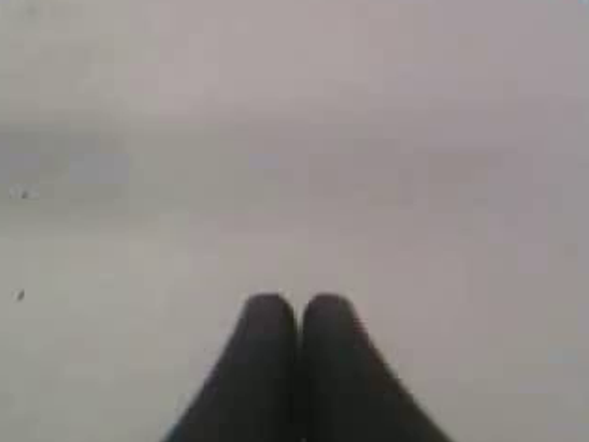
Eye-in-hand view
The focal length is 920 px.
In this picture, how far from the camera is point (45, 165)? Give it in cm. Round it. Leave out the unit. 40
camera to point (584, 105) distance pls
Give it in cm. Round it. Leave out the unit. 48
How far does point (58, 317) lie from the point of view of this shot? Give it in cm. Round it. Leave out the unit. 34
